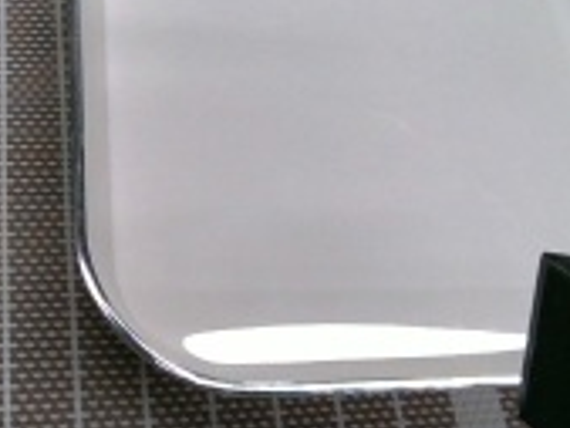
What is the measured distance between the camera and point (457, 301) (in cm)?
16.6

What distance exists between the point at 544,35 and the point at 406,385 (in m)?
0.12

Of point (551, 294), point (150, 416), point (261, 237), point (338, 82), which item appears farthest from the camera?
point (338, 82)

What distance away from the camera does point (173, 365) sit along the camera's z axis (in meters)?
0.12

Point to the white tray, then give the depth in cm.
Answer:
[376,136], 18.0 cm

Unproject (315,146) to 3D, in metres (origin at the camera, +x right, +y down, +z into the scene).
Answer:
(0.006, -0.015, 0.173)

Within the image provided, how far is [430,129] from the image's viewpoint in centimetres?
18.6

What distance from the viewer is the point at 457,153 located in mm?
186

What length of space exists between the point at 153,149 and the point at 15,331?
0.165 ft

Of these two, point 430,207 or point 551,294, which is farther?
point 430,207

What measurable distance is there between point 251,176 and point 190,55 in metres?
0.03

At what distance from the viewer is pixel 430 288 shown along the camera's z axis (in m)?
0.17

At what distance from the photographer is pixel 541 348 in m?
0.09

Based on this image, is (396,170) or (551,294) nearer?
(551,294)

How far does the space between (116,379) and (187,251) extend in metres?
0.03

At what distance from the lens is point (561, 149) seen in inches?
7.73

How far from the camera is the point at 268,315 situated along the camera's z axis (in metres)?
0.15

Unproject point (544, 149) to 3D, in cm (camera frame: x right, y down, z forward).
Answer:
(6.4, -1.6, 19.5)
